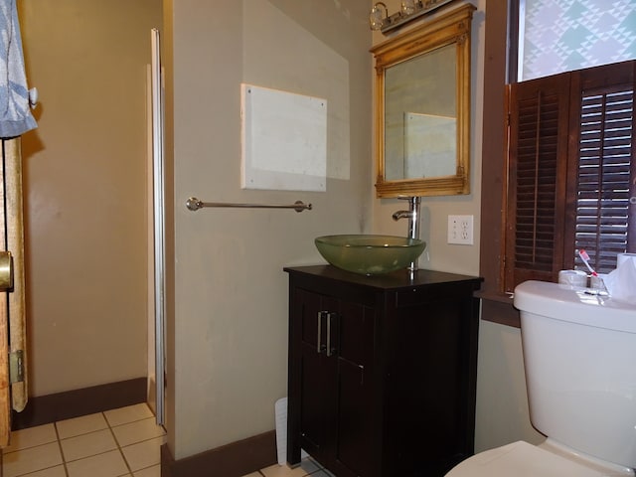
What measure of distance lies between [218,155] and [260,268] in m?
0.50

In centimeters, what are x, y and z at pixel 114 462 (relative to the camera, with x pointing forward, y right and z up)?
(177, -88, -97)

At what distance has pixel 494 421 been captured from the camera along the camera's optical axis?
1536mm

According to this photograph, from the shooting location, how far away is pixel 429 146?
1760 mm

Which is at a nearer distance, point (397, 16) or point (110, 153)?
point (397, 16)

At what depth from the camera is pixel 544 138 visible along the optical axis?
1371 millimetres

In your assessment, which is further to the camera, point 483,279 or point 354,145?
point 354,145

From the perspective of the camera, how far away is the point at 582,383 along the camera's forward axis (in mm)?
1061

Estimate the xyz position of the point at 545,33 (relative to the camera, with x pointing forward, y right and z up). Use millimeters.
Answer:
(1408, 784, 709)

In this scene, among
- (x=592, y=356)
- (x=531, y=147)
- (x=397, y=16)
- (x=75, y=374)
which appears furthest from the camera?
(x=75, y=374)

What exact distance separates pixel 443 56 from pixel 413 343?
1.16 meters

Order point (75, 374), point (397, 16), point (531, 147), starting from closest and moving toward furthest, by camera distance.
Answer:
1. point (531, 147)
2. point (397, 16)
3. point (75, 374)

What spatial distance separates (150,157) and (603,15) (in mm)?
2093

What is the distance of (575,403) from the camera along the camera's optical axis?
1080mm

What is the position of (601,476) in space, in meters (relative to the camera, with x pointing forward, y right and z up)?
(1.00, 0.70, -0.59)

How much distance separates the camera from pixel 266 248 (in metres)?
1.76

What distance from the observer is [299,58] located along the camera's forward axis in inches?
71.4

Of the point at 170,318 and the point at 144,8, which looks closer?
the point at 170,318

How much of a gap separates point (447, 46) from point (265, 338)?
1432 millimetres

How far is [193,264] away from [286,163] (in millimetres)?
587

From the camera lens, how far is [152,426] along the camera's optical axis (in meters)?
2.08

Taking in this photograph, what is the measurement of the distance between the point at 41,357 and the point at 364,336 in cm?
175

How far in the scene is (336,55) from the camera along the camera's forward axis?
192 cm
